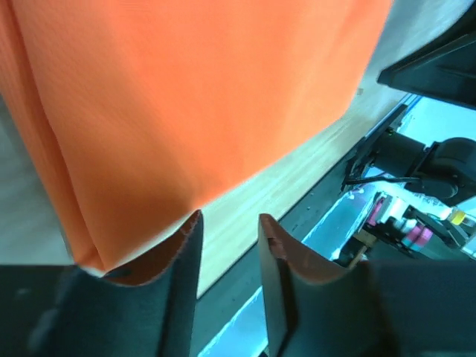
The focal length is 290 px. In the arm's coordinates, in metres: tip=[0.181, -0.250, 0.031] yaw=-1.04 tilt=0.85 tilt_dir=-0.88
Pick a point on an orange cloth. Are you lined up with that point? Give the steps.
Orange cloth: at (147, 104)
Where the gripper would land, going straight down: (207, 198)
Offset right in the picture ≈ -0.024 m
Offset up in the picture ≈ 0.066 m
Picture right, in the arm's axes = (cos(yaw), sin(yaw)) = (cos(-1.04), sin(-1.04)) = (0.506, -0.862)
Picture up, in the arm's axes = (-sin(yaw), cos(yaw)) = (0.862, 0.506)
Move = offset right × picture right + offset up × picture up = -0.024 × (0.506, -0.862) + 0.066 × (0.862, 0.506) = (0.045, 0.054) m
Target = tip + move = (0.181, -0.250) + (0.045, 0.054) = (0.226, -0.196) m
Distance to move = √(0.045² + 0.054²) = 0.070 m
Lined up (within 0.02 m)? 0.070 ≥ 0.02, so no
